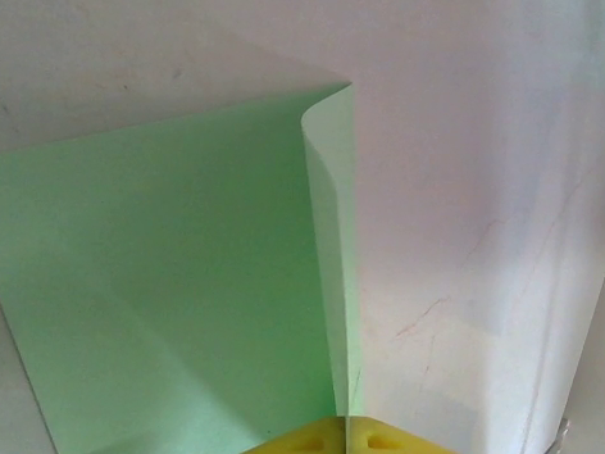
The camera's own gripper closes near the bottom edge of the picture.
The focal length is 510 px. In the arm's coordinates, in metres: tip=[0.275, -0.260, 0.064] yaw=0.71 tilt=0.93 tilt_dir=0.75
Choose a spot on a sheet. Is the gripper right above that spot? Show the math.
Sheet: at (159, 295)
Going straight down, the gripper lands at: (185, 355)
Error right in the picture ≈ -0.004 m
Error up in the picture ≈ 0.018 m
Picture right, in the arm's axes = (cos(yaw), sin(yaw)) = (cos(0.71), sin(0.71)) = (0.758, 0.652)
Picture up, in the arm's axes = (-sin(yaw), cos(yaw)) = (-0.652, 0.758)
Move = error right × picture right + error up × picture up = -0.004 × (0.758, 0.652) + 0.018 × (-0.652, 0.758) = (-0.015, 0.011) m
Goal = tip + move = (0.275, -0.260) + (-0.015, 0.011) = (0.260, -0.249) m
Length of the move = √((-0.015)² + 0.011²) = 0.019 m
Lined up (within 0.02 m)? 0.019 < 0.02, so yes
